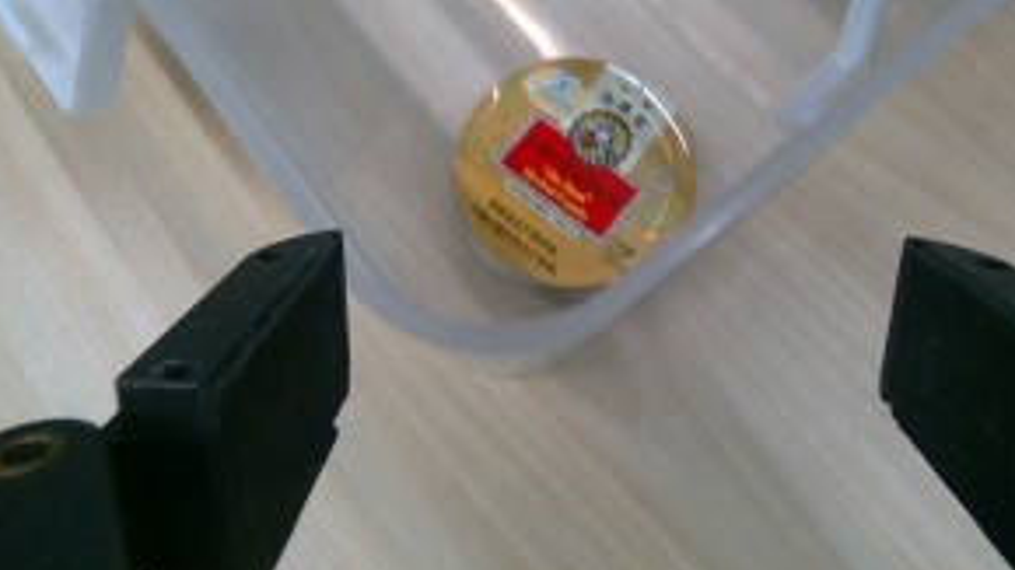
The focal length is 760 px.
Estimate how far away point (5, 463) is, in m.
0.061
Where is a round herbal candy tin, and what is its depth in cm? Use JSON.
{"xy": [575, 169], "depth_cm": 21.5}
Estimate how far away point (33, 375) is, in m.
0.223
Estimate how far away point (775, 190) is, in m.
0.245
